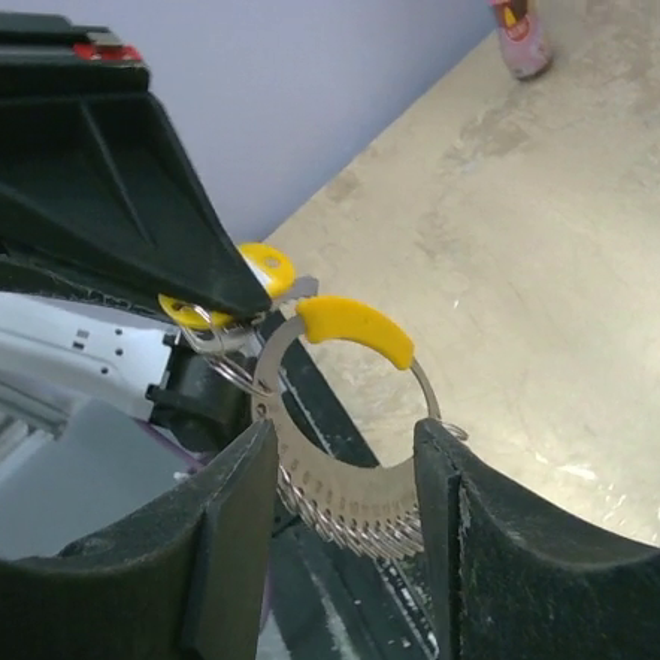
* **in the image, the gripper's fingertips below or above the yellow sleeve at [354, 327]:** below
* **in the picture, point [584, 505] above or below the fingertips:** below
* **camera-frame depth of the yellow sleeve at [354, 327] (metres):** 0.220
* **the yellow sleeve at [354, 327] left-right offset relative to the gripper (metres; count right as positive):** 0.007
